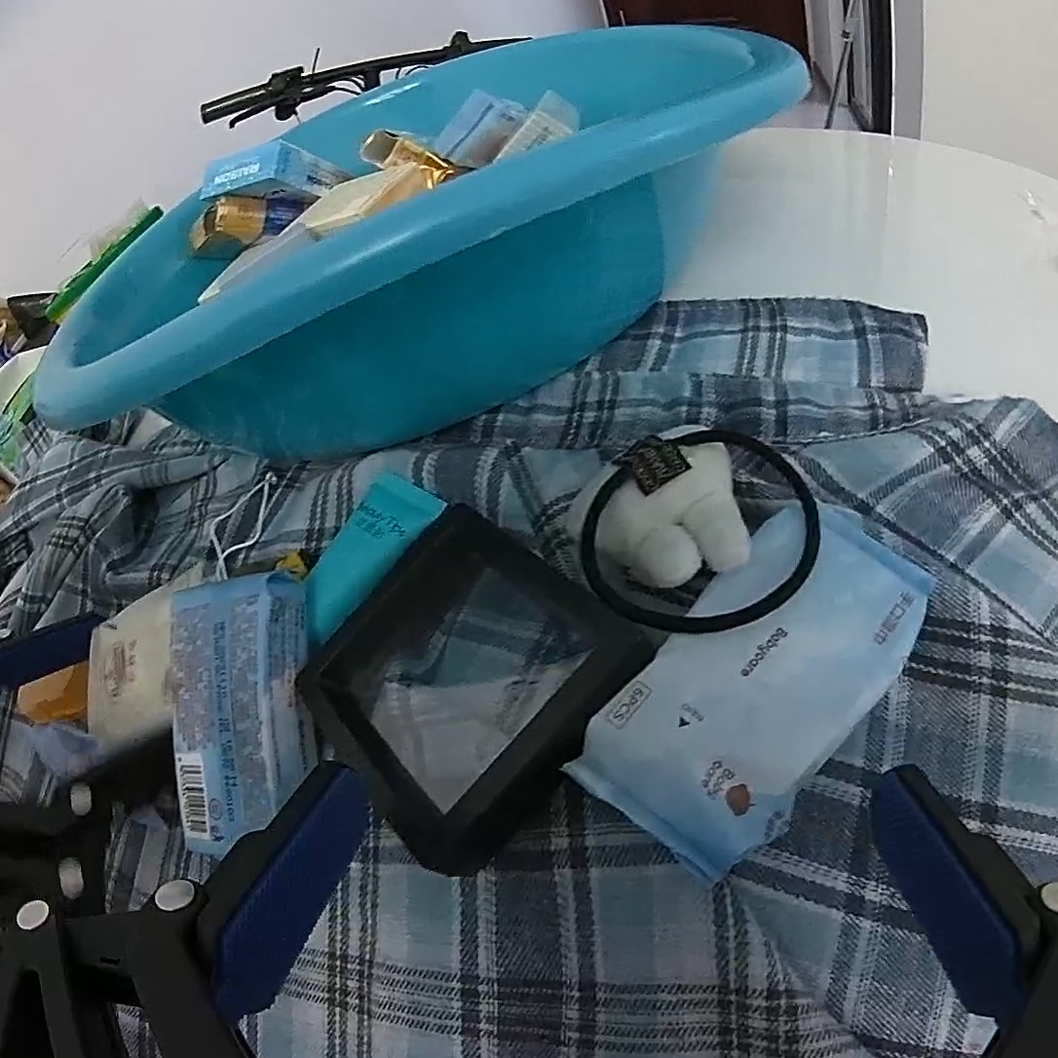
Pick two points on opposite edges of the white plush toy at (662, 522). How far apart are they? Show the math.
Physical size ≈ 3.4 cm
Opposite edges: (596, 544), (734, 500)
Apparent size = √((734 − 596)² + (544 − 500)²) = 145 px
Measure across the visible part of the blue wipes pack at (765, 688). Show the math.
Physical size ≈ 3.7 cm
Opposite edges: (698, 635), (838, 746)
Apparent size = √((838 − 698)² + (746 − 635)²) = 179 px
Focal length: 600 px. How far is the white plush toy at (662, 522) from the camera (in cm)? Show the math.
Depth = focal length × physical size ÷ apparent size = 600 × 3.4 ÷ 145 = 14.1 cm
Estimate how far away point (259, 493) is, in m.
0.211
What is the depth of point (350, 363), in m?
0.142
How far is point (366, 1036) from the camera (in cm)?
11.2
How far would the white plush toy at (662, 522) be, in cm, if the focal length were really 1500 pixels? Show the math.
Depth = focal length × physical size ÷ apparent size = 1500 × 3.4 ÷ 145 = 35.2 cm
